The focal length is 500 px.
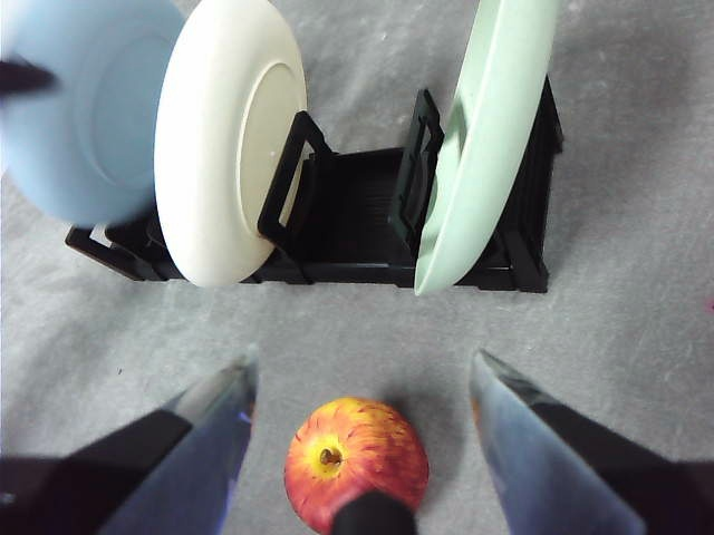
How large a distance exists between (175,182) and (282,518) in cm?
21.7

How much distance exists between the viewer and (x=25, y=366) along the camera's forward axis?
52.4cm

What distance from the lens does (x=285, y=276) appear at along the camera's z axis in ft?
1.300

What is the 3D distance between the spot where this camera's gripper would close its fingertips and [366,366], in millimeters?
212

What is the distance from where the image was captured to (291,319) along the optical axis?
39.1cm

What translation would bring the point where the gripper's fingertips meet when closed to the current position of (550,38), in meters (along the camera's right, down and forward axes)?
(0.071, -0.113, 0.059)

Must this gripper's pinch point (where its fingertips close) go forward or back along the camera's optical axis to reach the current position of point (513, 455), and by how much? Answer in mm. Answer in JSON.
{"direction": "back", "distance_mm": 29}

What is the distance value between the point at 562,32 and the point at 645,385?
27.6cm

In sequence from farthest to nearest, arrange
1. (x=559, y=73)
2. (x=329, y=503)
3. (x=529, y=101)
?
(x=559, y=73) > (x=329, y=503) > (x=529, y=101)

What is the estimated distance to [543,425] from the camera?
0.092 meters

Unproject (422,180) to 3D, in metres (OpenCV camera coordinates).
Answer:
(0.040, -0.061, 0.355)

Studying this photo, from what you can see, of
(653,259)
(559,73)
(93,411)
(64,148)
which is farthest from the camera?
(93,411)

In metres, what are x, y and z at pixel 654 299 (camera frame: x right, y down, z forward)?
(0.158, 0.018, 0.277)

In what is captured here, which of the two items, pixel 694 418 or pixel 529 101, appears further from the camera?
pixel 694 418

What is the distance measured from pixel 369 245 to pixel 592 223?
15.5cm

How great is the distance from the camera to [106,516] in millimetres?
67

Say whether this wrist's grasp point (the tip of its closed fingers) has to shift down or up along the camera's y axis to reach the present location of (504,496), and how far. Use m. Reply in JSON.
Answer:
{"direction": "down", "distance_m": 0.025}

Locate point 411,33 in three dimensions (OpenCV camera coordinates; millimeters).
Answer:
(43, -221, 480)

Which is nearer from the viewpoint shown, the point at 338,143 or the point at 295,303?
the point at 295,303

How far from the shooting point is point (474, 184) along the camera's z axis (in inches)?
7.53

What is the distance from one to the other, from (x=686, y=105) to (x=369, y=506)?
32.4 cm

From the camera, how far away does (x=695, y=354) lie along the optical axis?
0.839 ft

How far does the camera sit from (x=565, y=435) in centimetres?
8.8

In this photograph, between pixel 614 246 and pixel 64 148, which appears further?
pixel 64 148

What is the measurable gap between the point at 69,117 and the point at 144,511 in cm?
31.5

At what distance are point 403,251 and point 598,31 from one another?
0.734 ft

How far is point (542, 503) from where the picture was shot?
0.094m
